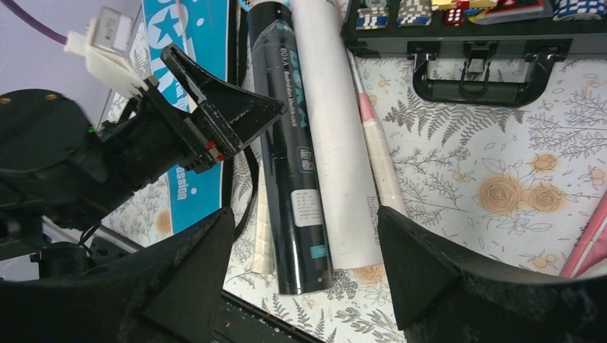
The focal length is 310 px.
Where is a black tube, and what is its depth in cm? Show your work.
Location: (291, 180)
Endpoints: (262, 150), (311, 144)
Apparent size = √((311 - 262)² + (150 - 144)²) = 49 px
Real size ≈ 6.6 cm
Depth = focal length × real size / apparent size = 310 × 6.6 / 49 = 41.8 cm
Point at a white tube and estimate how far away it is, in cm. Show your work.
Location: (348, 194)
Endpoints: (312, 136), (362, 127)
Apparent size = √((362 - 312)² + (136 - 127)²) = 51 px
Real size ≈ 6.1 cm
Depth = focal length × real size / apparent size = 310 × 6.1 / 51 = 37.1 cm
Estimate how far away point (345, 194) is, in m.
0.351
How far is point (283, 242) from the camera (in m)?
0.364
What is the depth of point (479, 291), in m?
0.061
